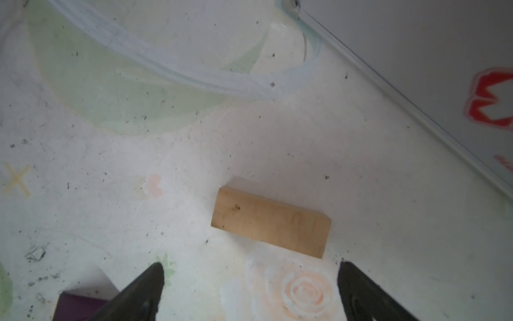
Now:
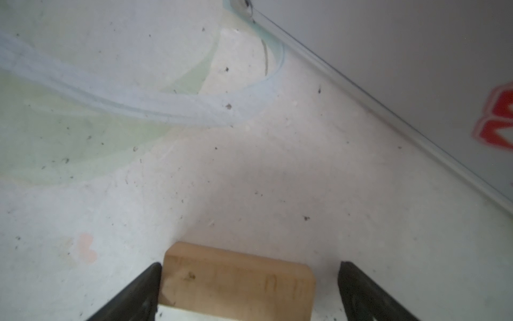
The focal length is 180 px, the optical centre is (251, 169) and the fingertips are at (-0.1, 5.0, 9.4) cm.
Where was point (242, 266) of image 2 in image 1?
[275, 204]
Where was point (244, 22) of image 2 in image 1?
[290, 18]
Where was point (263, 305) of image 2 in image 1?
[289, 234]
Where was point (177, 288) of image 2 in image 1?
[226, 215]
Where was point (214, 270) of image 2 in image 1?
[255, 204]
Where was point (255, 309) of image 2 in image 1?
[283, 236]
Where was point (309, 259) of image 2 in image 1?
[326, 209]
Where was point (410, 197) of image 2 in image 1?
[412, 167]
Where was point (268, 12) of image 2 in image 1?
[312, 11]
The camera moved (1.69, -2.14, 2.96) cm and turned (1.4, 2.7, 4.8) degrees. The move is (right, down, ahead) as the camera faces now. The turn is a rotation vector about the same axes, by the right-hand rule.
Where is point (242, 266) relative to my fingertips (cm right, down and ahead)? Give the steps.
Same point in image 1: (275, 204)
Lens distortion: small
Corrected for the turn = (275, 204) rotated by (-1.4, -2.7, -4.8) degrees = (270, 207)
Shift in y = 207 - 266 = -59 px
Pixels from centre = 207 - 169 = 38 px
Depth = (focal length * move down - pixels from centre * move ahead) / shift = (180 * (-2.14) - 38 * 2.96) / (-59) = (-385.2 - 112.48) / (-59) = -497.68 / (-59) = 8.4 cm
Right of the camera ≈ -0.4 cm
Down from the camera ≈ 4.2 cm
From the fingertips = (right, down, depth) - fingertips = (-0.4, 4.2, 8.4) - (-0.1, 5.0, 9.4) = (-0.3, -0.8, -1.0) cm
Between the fingers? maybe
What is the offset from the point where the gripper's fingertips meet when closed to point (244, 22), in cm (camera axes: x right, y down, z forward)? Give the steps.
Same point in image 1: (290, 18)
Lens distortion: small
Corrected for the turn = (290, 18) rotated by (-1.4, -2.7, -4.8) degrees = (268, 24)
Shift in x = 268 - 244 = 24 px
Pixels from centre = 268 - 251 = 17 px
Depth = (focal length * move right - pixels from centre * move ahead) / shift = (180 * 1.69 - 17 * 2.96) / 24 = (304.2 - 50.32) / 24 = 253.88 / 24 = 10.6 cm
Right of the camera ≈ -0.4 cm
Down from the camera ≈ -8.1 cm
From the fingertips = (right, down, depth) - fingertips = (-0.4, -8.1, 10.6) - (-0.1, 5.0, 9.4) = (-0.3, -13.1, 1.2) cm
Between the fingers? no
